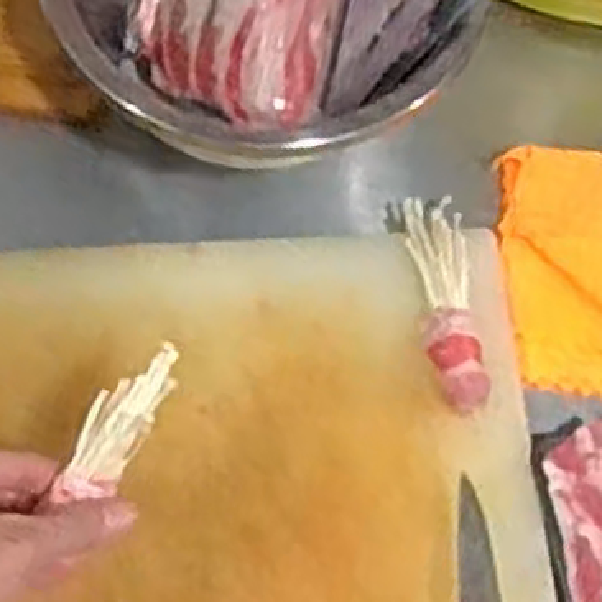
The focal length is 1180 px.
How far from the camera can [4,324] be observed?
26.46 inches

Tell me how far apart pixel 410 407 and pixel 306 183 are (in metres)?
0.21

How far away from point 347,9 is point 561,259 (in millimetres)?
197

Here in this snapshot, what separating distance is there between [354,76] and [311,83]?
0.079 feet

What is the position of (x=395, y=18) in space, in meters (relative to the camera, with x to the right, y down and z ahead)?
(0.051, -0.154, 0.642)

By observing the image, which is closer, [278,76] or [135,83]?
[278,76]

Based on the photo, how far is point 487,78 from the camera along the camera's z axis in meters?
0.88

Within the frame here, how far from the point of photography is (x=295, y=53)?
0.65 metres

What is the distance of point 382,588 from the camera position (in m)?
0.63

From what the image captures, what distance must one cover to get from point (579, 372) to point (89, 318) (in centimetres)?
28.0

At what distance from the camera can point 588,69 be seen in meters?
0.87

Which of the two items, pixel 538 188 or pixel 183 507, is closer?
pixel 183 507

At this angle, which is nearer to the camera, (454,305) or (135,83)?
(454,305)

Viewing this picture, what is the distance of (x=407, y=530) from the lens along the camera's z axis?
0.64m

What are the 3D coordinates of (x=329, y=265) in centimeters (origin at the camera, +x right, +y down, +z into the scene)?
(1.6, -2.0, 66.7)

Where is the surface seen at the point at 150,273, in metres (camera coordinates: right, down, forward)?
(-0.087, -0.016, 0.675)

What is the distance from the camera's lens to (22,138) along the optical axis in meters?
0.82

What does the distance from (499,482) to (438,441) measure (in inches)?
1.49

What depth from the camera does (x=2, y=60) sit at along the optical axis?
27.80 inches

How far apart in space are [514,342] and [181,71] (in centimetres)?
25.1

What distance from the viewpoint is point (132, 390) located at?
1.730 feet

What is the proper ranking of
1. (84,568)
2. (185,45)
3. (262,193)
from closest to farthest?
1. (84,568)
2. (185,45)
3. (262,193)

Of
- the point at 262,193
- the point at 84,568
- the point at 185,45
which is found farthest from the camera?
the point at 262,193
